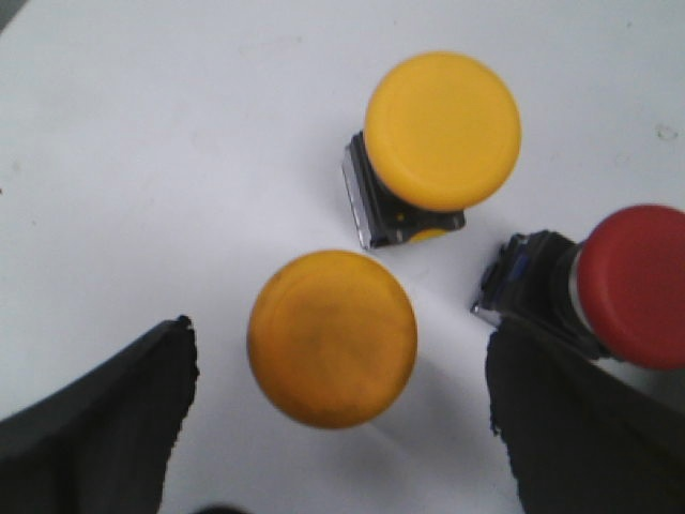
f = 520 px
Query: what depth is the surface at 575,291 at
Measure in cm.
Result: ~12.9 cm
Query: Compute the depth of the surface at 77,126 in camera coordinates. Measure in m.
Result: ~0.192 m
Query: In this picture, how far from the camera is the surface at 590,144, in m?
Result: ~0.212 m
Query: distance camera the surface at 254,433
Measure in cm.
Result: ~18.0 cm
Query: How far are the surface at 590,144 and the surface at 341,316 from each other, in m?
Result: ~0.148 m
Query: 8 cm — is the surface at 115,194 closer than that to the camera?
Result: No
